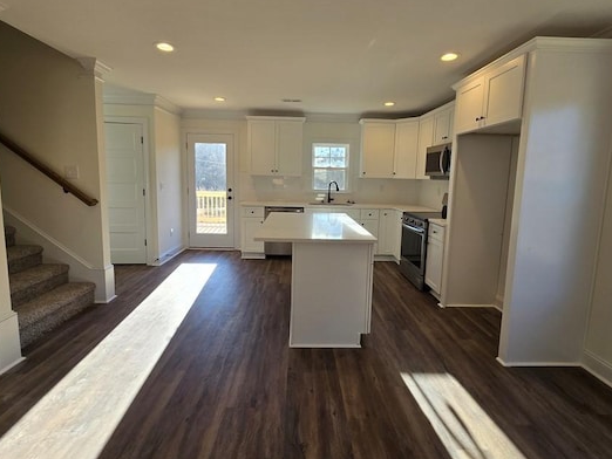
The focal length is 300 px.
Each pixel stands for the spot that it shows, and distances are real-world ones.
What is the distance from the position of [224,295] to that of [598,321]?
3298mm

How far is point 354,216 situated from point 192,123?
3200mm

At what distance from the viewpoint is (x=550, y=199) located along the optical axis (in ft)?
7.19

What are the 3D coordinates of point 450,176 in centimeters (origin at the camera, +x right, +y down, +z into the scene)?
(153, -58, 321)

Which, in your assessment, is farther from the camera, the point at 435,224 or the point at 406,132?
the point at 406,132

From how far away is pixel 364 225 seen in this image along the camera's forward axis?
502cm

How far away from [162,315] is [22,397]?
116 cm

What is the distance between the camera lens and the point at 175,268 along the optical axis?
4.40 metres

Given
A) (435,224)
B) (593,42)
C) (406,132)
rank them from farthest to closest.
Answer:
(406,132) → (435,224) → (593,42)

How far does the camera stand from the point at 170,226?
495 centimetres

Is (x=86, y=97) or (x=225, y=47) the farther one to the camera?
(x=86, y=97)

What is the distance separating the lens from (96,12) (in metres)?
1.88

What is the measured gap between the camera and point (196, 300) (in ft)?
11.1

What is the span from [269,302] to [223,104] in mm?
3174

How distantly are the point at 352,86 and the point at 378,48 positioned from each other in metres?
1.11

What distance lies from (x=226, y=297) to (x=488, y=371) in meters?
2.52

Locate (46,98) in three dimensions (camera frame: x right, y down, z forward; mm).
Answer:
(-2534, -1280, 2840)

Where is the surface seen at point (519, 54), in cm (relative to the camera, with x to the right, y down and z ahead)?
(153, -126, 211)

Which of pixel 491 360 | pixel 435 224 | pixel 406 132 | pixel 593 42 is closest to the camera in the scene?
pixel 593 42

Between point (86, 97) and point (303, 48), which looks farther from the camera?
point (86, 97)

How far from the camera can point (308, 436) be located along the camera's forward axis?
5.64 feet

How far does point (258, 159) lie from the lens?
5030 millimetres

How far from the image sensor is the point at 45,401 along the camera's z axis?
189cm
